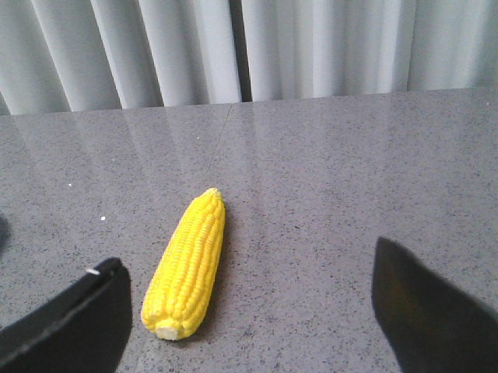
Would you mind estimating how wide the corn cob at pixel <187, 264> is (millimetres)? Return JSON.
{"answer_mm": 50}
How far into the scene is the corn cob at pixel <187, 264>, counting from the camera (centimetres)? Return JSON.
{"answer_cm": 32.1}
